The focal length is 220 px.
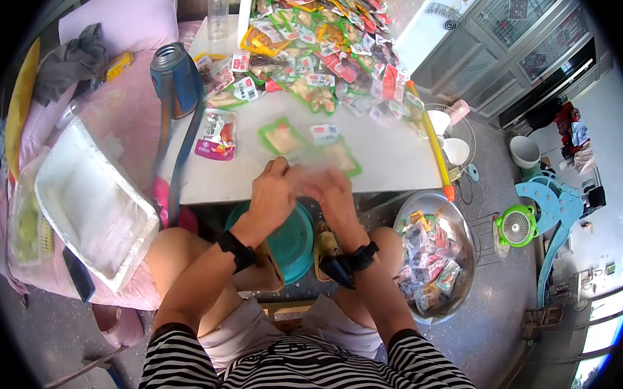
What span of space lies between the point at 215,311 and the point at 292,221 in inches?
18.28

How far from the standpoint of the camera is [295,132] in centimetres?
48.4

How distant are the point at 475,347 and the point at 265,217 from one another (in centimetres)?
189.6

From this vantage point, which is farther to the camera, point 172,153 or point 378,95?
point 378,95

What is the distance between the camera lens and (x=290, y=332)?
476 mm

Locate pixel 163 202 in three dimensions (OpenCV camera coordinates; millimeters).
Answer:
(-290, 14, 353)

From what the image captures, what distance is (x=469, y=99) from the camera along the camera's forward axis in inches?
54.49

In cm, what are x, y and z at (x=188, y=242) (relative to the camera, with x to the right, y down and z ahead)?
(-21.6, 8.2, 32.7)

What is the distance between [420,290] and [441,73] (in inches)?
57.02

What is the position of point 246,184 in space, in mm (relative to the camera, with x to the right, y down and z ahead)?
(-127, -19, 411)

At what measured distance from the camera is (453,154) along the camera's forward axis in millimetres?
949

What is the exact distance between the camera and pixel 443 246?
1009 millimetres

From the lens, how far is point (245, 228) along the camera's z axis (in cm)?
32.5

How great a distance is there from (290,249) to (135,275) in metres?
0.521

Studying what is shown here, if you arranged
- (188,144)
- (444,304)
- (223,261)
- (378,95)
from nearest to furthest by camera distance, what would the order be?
(223,261)
(188,144)
(378,95)
(444,304)

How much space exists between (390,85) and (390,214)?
2.105 feet

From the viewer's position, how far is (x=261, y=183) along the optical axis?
334mm

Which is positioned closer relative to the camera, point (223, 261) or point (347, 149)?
point (223, 261)

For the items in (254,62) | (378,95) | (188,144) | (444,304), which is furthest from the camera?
(444,304)

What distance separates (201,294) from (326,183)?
0.944 feet

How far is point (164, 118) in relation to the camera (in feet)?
1.185

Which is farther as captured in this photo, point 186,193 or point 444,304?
point 444,304

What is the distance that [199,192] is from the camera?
15.19 inches
